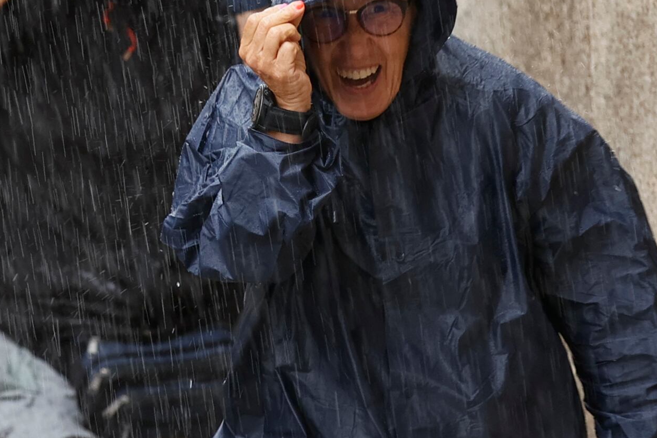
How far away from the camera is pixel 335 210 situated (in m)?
6.69

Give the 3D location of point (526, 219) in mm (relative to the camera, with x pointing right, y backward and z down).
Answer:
(383, -6719, 2)

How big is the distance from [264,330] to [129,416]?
2.30 metres

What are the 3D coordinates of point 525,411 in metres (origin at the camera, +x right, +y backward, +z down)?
(0.38, -6.75, 0.37)

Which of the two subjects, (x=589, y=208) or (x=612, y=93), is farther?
(x=612, y=93)

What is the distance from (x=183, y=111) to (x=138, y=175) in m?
0.21

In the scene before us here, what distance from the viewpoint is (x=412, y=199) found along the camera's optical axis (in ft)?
21.9

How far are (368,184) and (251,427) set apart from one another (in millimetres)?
620

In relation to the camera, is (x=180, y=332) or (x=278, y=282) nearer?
(x=278, y=282)

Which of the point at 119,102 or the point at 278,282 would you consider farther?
the point at 119,102

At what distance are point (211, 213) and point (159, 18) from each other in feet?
8.88

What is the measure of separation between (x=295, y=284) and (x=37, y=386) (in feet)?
7.97

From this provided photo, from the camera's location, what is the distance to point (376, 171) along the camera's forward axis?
6.66 m

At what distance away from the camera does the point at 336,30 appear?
254 inches

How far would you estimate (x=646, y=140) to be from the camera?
9150 mm

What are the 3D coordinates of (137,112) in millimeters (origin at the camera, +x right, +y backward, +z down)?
(-498, -9067, -279)

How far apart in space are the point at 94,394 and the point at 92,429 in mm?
189

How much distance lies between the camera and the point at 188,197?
667 centimetres

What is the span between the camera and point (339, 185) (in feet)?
21.9

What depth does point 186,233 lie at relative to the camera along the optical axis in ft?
21.8

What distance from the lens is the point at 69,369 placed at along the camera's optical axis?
29.8 feet
